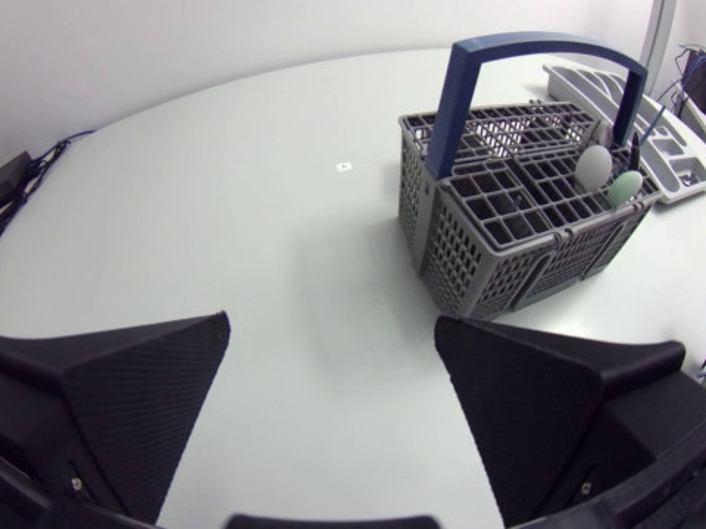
1. For this image, determine the depth of point (x=594, y=263). In inches, please. Answer in JSON.
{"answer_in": 10.3}
2. How far is point (x=324, y=520) from where the picture was taken? In inches, please. Answer in JSON.
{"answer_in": 7.5}
3. depth from camera for point (x=275, y=207)
In inches, please. Answer in JSON.
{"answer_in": 14.3}
4. Say which is nearer to the lens: point (x=377, y=200) or point (x=468, y=484). Answer in JSON.
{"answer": "point (x=468, y=484)"}
5. Please verify whether the lens is less than 30 in from point (x=224, y=78). Answer in JSON.
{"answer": true}
